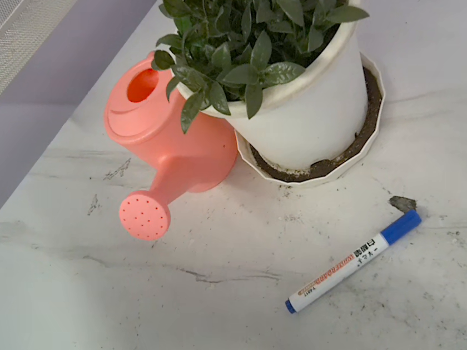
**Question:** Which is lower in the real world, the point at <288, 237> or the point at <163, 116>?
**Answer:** the point at <288, 237>

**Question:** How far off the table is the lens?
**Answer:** about 339 millimetres

